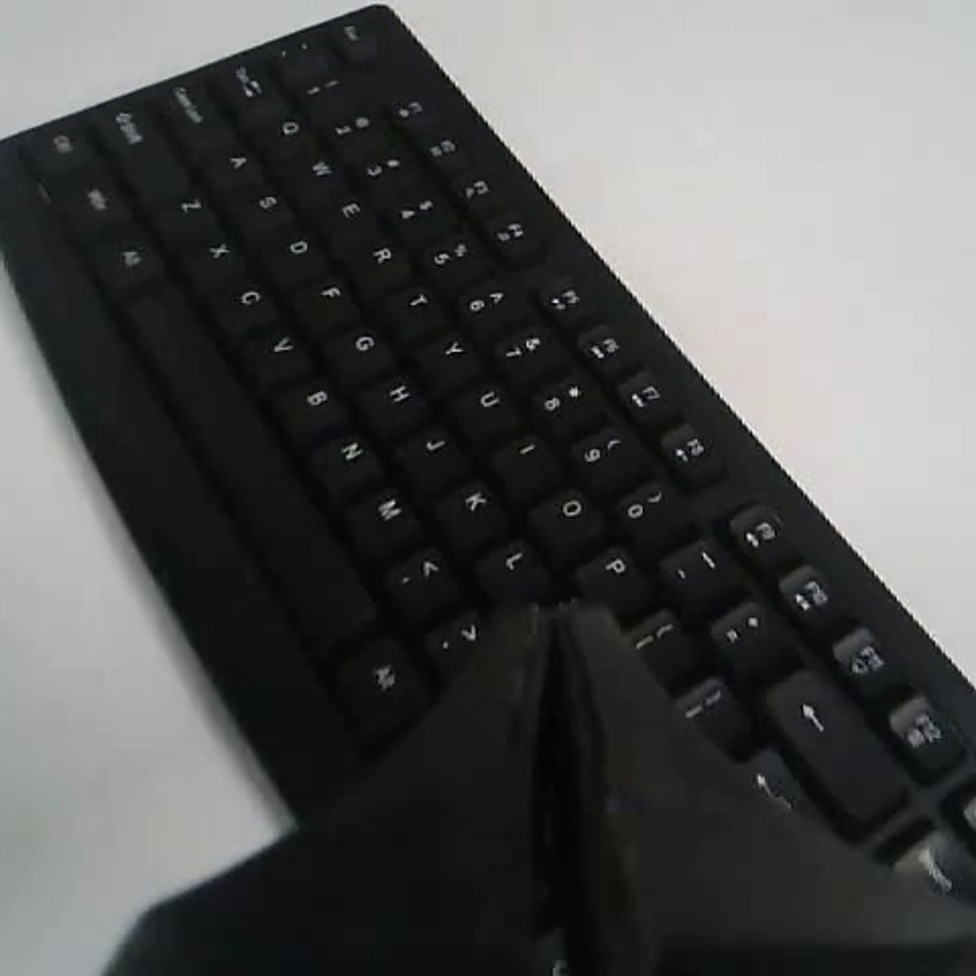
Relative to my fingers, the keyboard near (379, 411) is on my left.
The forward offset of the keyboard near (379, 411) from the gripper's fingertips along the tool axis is 14.1 centimetres.
